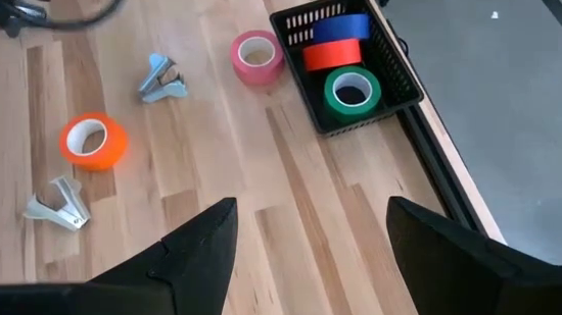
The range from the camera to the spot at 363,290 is 12.3 inches.
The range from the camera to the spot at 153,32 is 16.9 inches.
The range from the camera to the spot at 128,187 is 14.0 inches.
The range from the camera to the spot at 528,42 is 55.5 inches.
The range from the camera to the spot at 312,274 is 12.6 inches.
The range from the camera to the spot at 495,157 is 48.2 inches.
